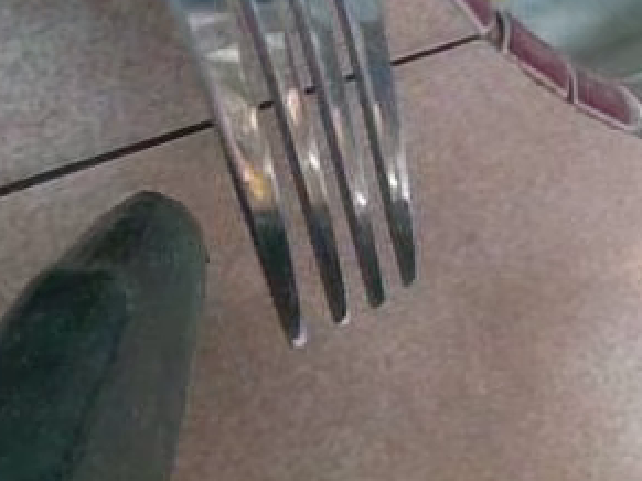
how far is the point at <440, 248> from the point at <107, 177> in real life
Best guess: 5.6 cm.
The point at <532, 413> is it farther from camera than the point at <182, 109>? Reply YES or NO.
YES
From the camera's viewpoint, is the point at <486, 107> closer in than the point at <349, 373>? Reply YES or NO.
NO
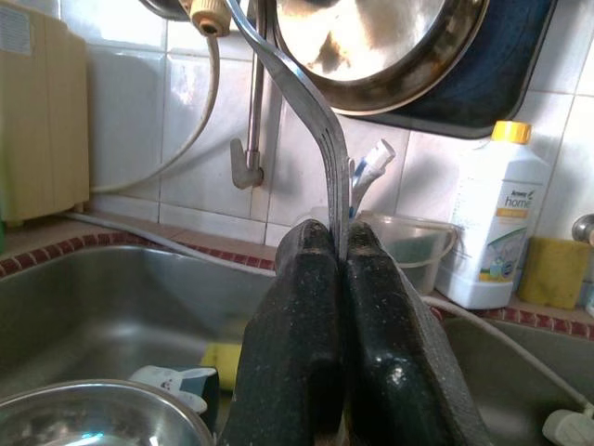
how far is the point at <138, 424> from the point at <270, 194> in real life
Best guess: 40.6 cm.
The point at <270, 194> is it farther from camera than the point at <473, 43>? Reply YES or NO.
YES
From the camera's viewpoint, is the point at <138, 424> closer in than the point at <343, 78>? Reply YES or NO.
YES
